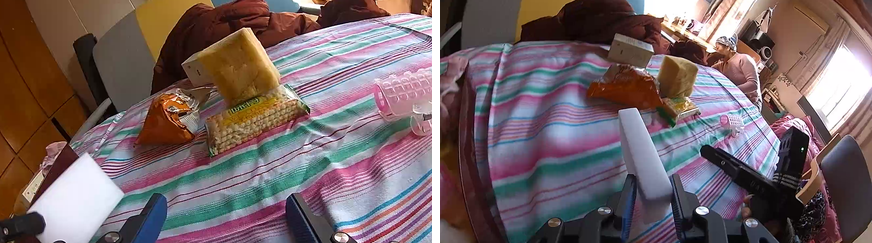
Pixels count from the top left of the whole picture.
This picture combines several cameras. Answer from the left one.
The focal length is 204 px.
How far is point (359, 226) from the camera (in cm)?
8.5
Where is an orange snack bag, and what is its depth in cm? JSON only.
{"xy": [169, 121], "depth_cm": 20.9}
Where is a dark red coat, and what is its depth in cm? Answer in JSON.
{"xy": [227, 21], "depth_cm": 34.2}
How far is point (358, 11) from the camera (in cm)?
32.1
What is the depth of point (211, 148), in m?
0.188
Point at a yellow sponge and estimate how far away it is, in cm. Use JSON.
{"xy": [240, 64], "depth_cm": 19.8}
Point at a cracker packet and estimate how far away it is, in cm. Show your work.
Position in the image: (255, 117)
Opposite edges: (207, 138), (299, 99)
Size in pixels = √((299 − 207)² + (138 − 99)²) = 100 px
True size ≈ 9.5 cm
Distance from the camera = focal length × true size / size in pixels = 204 × 9.5 / 100 = 19.4 cm
